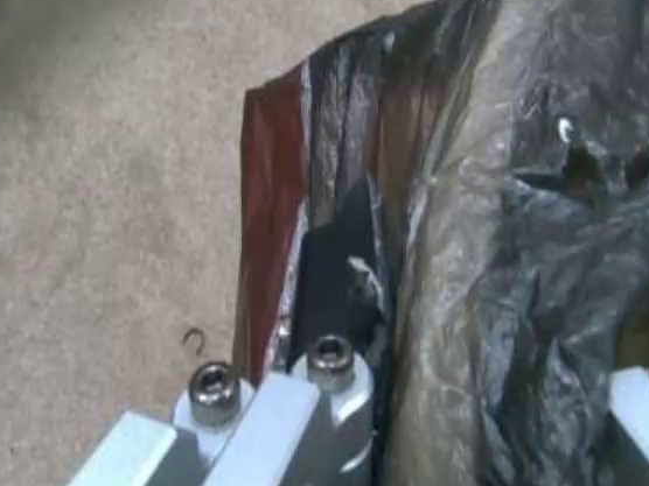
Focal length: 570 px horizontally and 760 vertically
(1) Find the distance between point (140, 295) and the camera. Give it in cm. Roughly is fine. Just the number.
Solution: 40
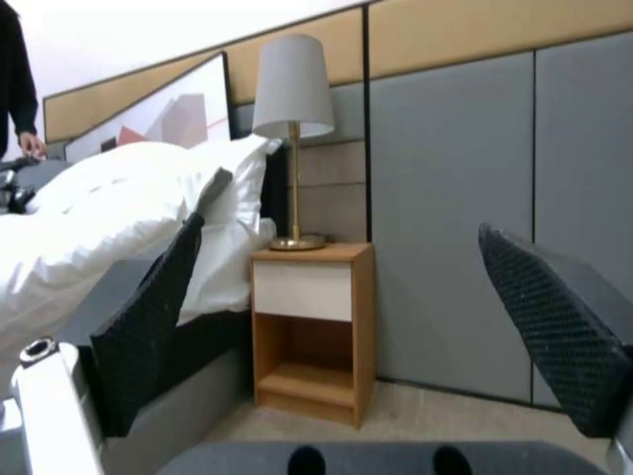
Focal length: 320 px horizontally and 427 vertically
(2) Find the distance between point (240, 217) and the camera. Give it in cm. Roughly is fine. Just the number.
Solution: 117
